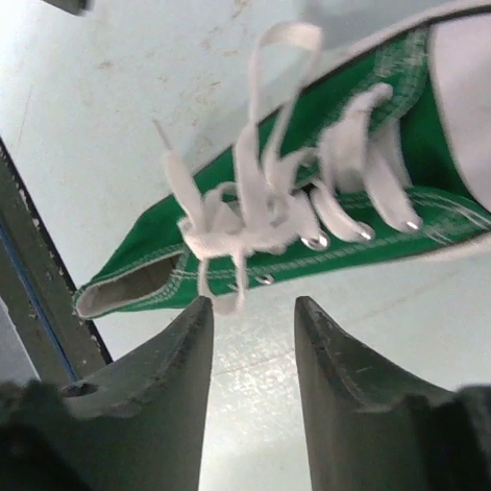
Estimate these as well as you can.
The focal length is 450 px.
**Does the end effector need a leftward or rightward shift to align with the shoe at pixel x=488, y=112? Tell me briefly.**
I'm going with right.

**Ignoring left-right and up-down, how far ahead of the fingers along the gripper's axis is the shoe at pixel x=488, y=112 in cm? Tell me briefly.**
Estimated 4.3 centimetres.

